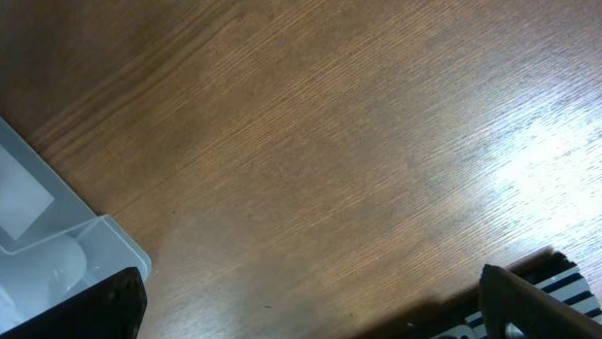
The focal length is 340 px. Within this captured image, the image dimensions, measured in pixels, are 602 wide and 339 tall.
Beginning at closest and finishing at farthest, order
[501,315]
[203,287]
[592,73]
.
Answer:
[501,315]
[592,73]
[203,287]

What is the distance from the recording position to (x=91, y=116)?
0.991 feet

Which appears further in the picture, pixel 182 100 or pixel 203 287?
pixel 203 287

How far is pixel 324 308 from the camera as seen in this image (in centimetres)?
33.1

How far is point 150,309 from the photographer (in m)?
0.352

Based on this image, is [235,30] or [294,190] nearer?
[235,30]

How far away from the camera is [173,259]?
1.091ft

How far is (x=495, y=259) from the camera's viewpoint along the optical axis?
0.300m

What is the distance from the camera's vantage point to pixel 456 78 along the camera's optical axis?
263 mm

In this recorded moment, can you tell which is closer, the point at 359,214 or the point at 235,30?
the point at 235,30

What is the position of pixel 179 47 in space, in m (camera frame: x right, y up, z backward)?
(-0.102, 0.102, -0.278)

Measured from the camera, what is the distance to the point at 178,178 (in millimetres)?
309

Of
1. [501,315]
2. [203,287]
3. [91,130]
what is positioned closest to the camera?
[501,315]

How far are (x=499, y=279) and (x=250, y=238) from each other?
10.09 inches

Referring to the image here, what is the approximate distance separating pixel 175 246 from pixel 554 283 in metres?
0.344

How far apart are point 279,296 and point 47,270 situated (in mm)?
199

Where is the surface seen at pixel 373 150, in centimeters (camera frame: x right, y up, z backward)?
(6.2, 1.6, -28.5)

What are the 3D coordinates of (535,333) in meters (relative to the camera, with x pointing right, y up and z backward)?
(0.051, -0.036, -0.072)

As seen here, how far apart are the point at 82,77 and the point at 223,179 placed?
0.153m

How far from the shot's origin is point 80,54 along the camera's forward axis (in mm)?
288

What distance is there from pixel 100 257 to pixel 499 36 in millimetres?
406

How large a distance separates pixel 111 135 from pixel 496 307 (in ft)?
1.049

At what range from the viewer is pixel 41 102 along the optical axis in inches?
11.93
